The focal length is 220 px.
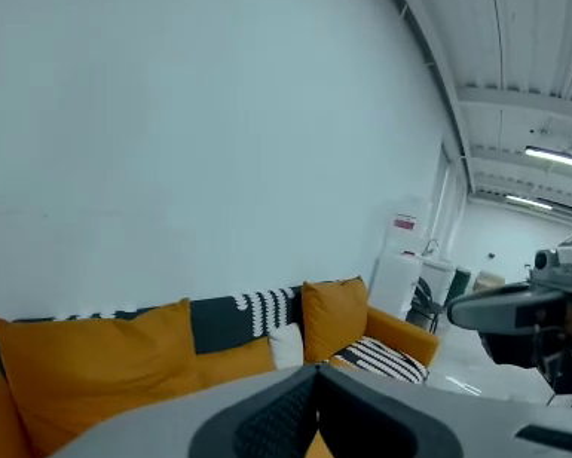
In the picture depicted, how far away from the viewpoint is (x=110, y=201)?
549 millimetres

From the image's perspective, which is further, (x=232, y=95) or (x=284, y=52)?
(x=284, y=52)

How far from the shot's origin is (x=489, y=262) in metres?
3.974

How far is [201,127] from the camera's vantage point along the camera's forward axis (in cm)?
68.0

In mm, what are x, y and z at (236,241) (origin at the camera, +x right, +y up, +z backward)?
(-185, -46, -842)

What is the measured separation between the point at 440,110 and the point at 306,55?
2.261 meters

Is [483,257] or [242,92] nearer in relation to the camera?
[242,92]

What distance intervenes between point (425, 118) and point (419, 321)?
2265mm

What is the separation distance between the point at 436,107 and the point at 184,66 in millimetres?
2590

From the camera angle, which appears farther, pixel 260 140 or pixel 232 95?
pixel 260 140

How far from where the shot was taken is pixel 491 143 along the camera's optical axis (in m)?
2.808

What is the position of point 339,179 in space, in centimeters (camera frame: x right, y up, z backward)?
(28.1, 27.1, -117.2)

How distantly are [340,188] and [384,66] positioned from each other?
94.9 centimetres

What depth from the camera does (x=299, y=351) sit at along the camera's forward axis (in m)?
0.887

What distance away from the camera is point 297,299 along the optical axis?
1.028 meters

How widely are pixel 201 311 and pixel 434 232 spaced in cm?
405.0

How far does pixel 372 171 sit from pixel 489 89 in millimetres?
2132

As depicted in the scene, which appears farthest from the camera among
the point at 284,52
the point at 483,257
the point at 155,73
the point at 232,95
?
the point at 483,257

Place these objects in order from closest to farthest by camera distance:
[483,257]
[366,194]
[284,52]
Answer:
1. [284,52]
2. [366,194]
3. [483,257]

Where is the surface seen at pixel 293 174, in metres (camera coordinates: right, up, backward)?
(0.030, 0.234, -0.962)

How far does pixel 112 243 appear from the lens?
56.4cm

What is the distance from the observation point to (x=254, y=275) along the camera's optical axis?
0.920 meters

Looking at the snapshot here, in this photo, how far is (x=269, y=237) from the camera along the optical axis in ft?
3.089
